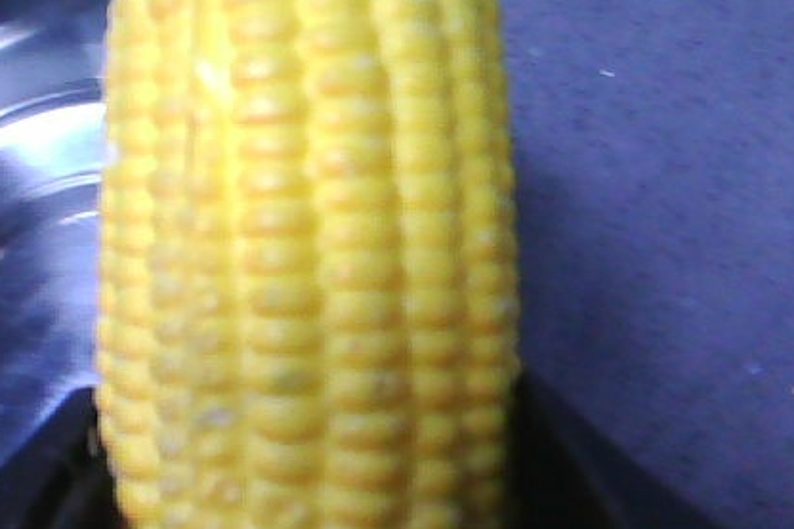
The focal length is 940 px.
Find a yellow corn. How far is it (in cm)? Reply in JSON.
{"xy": [308, 268], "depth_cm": 7.7}
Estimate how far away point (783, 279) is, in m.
0.339
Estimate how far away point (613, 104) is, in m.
0.376
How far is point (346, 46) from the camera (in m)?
0.081
